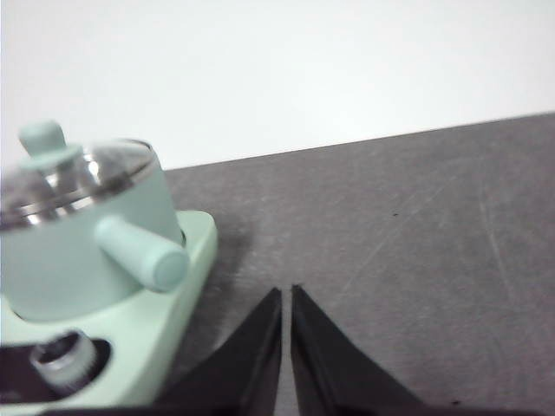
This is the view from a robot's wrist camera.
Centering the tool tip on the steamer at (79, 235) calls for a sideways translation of 14.6 centimetres left.
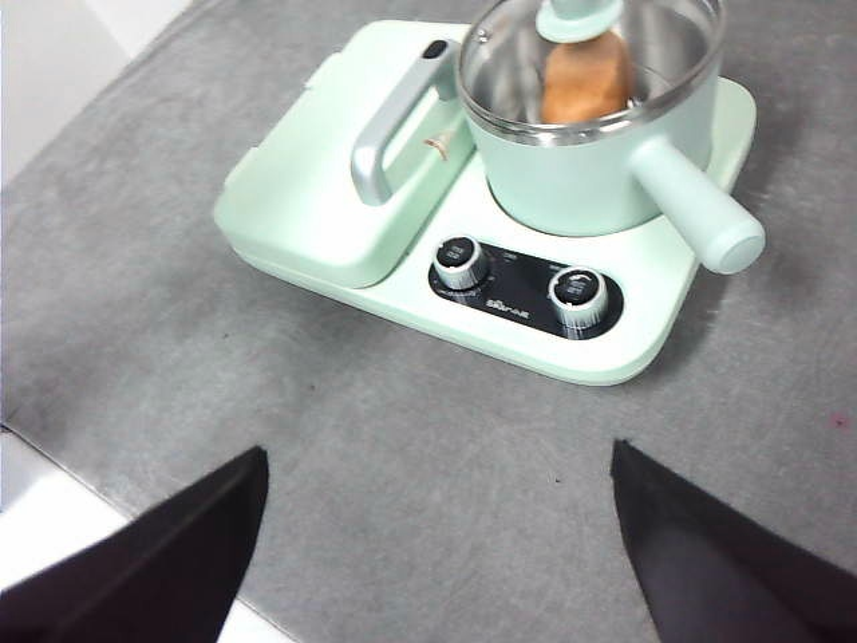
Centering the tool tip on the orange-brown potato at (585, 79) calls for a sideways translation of 8.6 centimetres right.
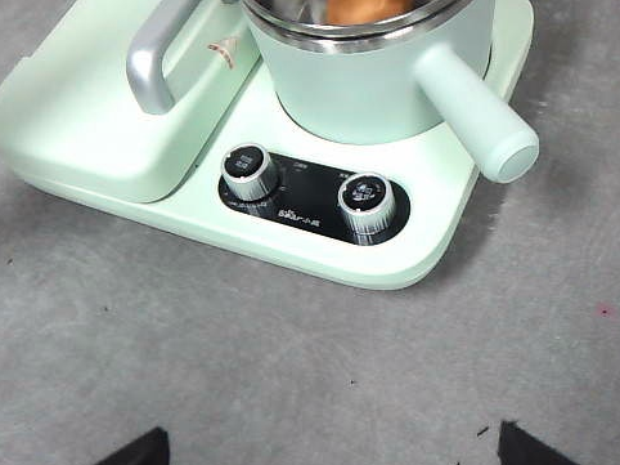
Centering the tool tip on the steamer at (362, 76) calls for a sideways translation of 1.6 centimetres right.
